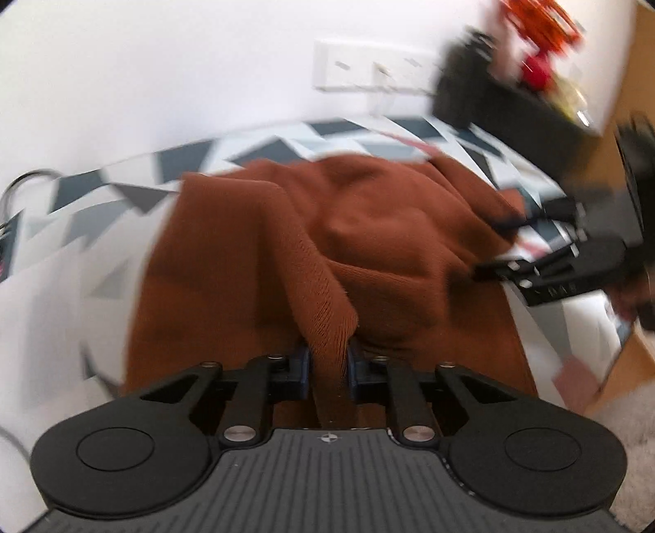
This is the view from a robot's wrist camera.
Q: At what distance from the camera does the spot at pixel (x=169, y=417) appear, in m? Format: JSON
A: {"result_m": 0.060}
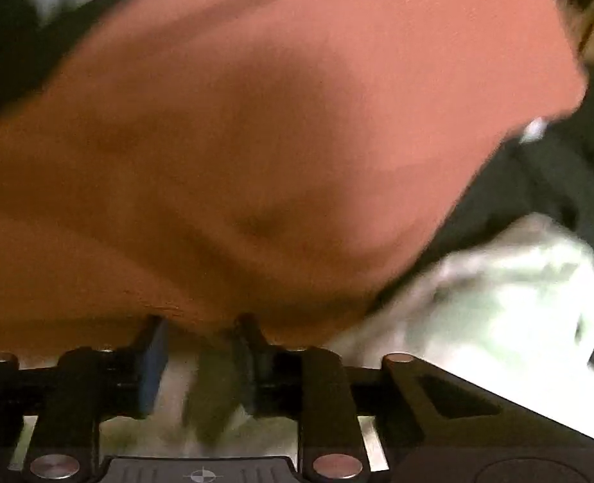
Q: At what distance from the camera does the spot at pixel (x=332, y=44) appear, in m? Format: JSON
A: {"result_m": 0.181}
